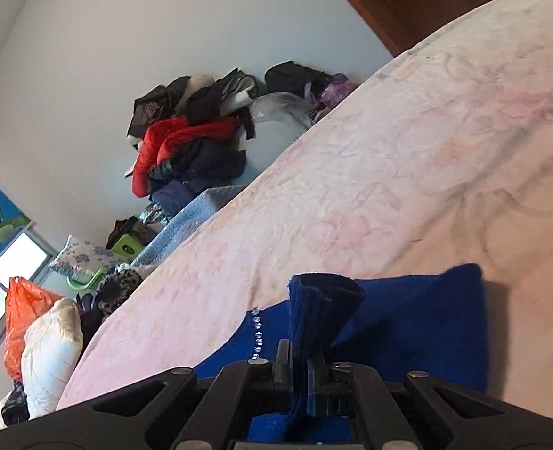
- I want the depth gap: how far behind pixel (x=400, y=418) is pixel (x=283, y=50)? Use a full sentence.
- Behind pixel (x=400, y=418), at a greater camera distance, sits pixel (x=283, y=50), by 1.97 meters.
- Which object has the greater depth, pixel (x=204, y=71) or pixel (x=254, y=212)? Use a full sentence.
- Of pixel (x=204, y=71) and pixel (x=254, y=212), the one farther from the camera is pixel (x=204, y=71).
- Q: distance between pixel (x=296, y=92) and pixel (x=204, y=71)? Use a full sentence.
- As the crow flies, pixel (x=296, y=92) to pixel (x=204, y=71) is 0.70 meters.
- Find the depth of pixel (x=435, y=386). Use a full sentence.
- As far as I can tell, pixel (x=435, y=386) is 0.08 meters from the camera.
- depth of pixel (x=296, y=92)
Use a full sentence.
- Pixel (x=296, y=92) appears at a camera distance of 1.88 meters.
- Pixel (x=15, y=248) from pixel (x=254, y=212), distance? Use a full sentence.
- From pixel (x=15, y=248) to pixel (x=254, y=212) it is 2.55 meters.
